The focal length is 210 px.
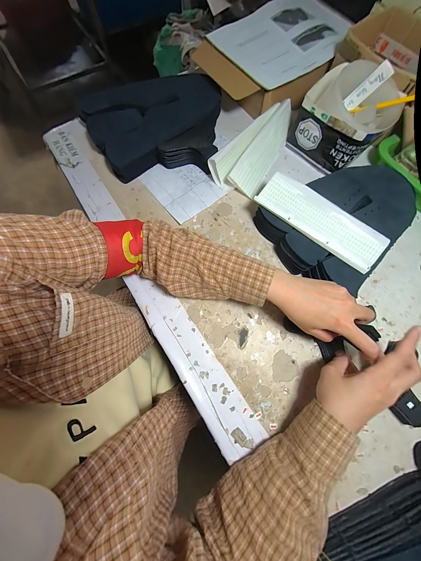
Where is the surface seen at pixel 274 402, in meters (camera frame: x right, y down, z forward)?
(0.093, 0.176, 0.314)

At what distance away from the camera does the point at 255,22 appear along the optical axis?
0.443m

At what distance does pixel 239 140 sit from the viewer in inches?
15.39

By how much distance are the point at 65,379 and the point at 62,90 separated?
2.617m

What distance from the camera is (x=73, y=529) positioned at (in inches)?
5.63

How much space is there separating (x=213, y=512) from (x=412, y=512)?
227 millimetres

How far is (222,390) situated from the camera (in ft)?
1.042

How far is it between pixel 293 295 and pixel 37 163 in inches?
80.88

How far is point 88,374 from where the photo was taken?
0.686 ft

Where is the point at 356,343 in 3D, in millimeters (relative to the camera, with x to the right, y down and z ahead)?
(171, 73, 253)

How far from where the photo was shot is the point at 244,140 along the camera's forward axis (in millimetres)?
398

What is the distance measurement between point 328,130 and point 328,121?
0.015 meters

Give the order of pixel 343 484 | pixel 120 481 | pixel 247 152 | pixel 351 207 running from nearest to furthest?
pixel 120 481 < pixel 343 484 < pixel 351 207 < pixel 247 152

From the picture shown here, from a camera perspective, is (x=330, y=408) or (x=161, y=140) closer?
(x=330, y=408)

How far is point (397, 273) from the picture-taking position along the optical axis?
375 millimetres

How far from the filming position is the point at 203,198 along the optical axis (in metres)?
0.405

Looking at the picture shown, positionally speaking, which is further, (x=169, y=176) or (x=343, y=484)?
(x=169, y=176)

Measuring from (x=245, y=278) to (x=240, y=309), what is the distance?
0.091m

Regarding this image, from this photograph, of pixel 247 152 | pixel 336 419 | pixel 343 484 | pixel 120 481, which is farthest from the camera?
pixel 247 152

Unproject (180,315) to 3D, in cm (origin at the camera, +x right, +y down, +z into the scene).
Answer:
(-4.9, 5.6, 34.6)

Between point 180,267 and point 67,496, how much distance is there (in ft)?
0.763

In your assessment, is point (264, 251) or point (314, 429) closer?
point (314, 429)

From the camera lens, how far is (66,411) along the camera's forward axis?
7.36 inches
